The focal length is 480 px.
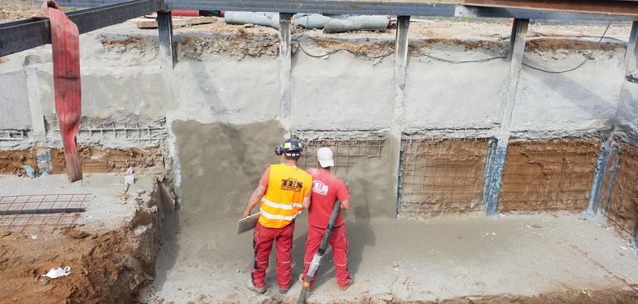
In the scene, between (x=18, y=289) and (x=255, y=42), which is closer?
(x=18, y=289)

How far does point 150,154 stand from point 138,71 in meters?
1.12

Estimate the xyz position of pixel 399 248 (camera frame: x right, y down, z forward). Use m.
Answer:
(1.08, 1.30, 6.38)

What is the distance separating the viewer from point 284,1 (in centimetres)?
573

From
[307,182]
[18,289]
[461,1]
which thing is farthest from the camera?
[461,1]

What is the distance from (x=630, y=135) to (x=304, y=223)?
186 inches

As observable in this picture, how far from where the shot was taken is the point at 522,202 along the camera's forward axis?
23.5 ft

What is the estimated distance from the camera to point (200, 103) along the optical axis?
6156 mm

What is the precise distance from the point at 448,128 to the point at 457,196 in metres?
1.06

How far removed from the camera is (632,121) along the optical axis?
6.56m

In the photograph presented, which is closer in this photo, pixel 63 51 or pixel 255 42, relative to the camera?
pixel 63 51

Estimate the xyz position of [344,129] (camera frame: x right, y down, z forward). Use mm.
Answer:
(347, -306, 6488)

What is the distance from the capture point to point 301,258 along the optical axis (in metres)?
6.15

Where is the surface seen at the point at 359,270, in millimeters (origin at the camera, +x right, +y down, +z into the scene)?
(508, 1477, 5945)

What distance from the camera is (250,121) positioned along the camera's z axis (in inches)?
249

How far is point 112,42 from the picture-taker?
6090 millimetres

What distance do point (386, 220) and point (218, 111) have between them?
2848 mm

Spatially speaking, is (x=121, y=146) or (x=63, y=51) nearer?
(x=63, y=51)

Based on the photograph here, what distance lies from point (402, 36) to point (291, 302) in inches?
140

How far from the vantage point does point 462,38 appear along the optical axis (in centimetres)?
678

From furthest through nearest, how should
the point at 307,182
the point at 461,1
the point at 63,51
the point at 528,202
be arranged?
the point at 528,202 → the point at 461,1 → the point at 307,182 → the point at 63,51

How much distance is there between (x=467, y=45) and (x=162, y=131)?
4.26m

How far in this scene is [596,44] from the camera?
6.71 m
